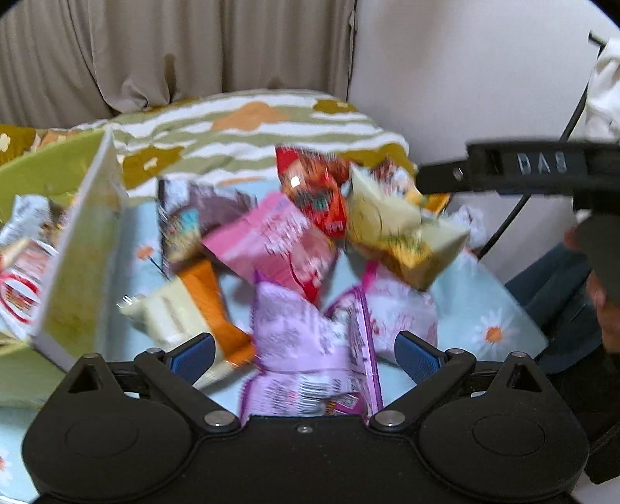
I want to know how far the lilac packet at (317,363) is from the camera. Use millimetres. It's about 171 millimetres away.
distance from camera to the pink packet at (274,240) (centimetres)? 24 centimetres, roughly.
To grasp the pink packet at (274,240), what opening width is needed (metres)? Best guess: 0.11 metres.
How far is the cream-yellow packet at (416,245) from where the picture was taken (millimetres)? 229 millimetres or so.
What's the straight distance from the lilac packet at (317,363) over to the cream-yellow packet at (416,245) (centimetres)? I get 13 centimetres.
